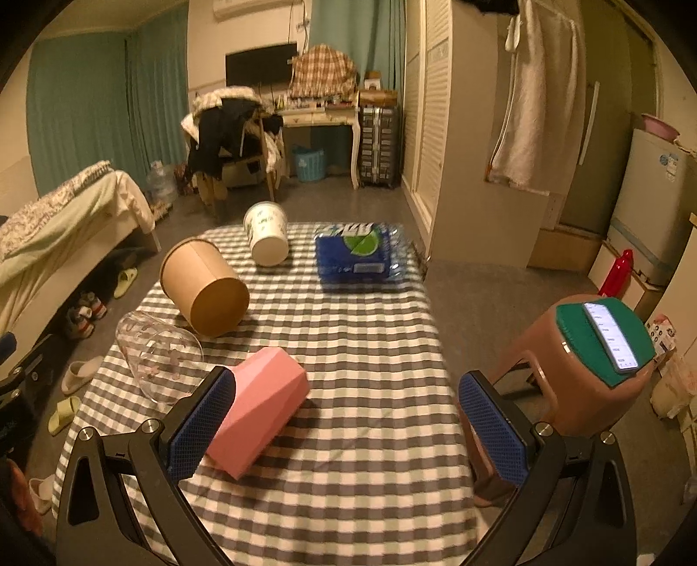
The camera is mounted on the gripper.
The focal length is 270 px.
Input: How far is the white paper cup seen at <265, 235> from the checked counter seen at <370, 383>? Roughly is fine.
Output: about 24 centimetres
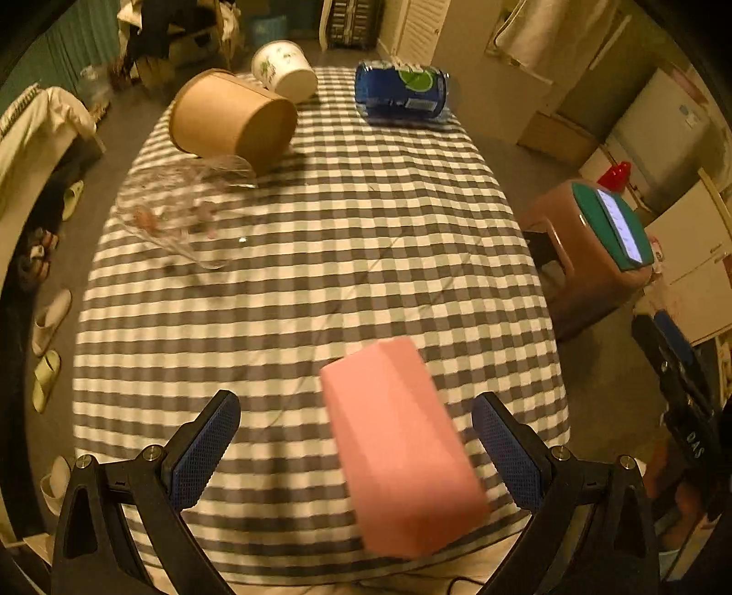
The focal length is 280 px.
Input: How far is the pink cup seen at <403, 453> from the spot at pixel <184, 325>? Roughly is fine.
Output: about 16 centimetres
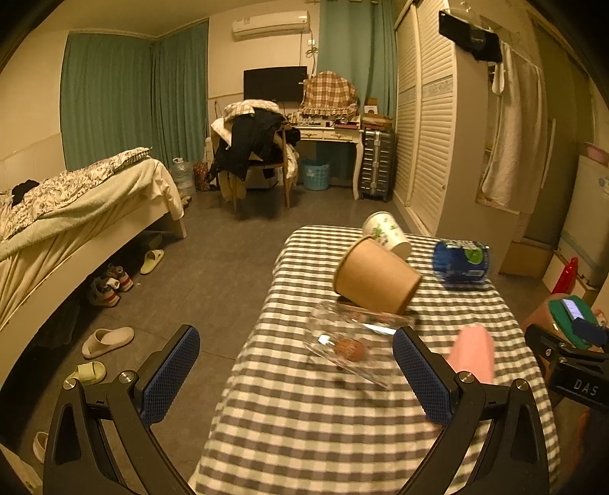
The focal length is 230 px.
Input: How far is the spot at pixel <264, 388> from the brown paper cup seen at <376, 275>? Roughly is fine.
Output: about 17 centimetres
